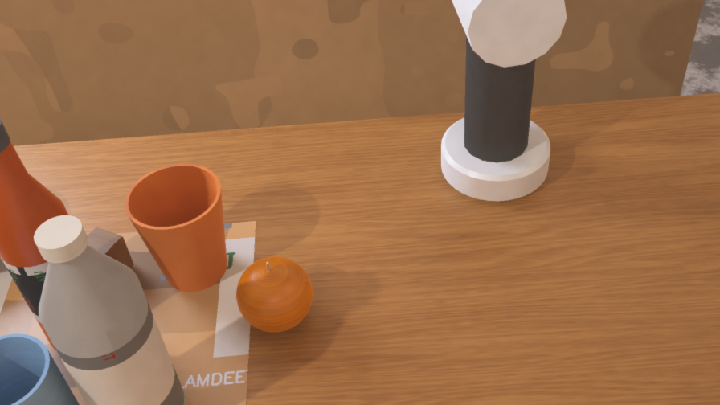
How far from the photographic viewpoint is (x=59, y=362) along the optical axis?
2.293 ft

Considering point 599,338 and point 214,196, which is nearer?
point 599,338

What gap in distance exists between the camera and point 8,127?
3.677 feet

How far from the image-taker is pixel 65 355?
54.5cm

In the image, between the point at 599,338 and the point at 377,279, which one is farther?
the point at 377,279

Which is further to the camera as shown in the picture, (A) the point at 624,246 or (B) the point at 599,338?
(A) the point at 624,246

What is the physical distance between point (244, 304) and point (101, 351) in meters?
0.157

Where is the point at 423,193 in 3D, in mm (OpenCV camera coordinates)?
(66, -9, 822)

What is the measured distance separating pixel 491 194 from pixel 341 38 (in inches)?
13.88

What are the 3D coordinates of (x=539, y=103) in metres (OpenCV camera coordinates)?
(0.251, -0.139, 1.117)

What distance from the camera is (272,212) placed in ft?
2.682

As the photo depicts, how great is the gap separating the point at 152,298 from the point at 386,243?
0.226 metres

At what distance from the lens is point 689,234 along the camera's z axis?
0.754 metres

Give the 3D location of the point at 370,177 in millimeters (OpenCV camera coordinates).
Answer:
(11, -26, 845)

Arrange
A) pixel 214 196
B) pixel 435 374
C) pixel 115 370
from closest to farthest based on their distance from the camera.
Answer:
pixel 115 370, pixel 435 374, pixel 214 196

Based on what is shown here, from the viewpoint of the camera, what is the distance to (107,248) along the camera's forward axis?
740 millimetres

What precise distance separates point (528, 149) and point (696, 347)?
9.87 inches

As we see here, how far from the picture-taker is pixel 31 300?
65.8 cm

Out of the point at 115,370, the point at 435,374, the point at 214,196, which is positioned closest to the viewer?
the point at 115,370

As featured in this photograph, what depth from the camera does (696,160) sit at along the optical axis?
0.827 meters

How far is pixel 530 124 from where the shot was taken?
2.738ft

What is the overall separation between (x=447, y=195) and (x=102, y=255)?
387 millimetres

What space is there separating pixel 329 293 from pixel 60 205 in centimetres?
24.6
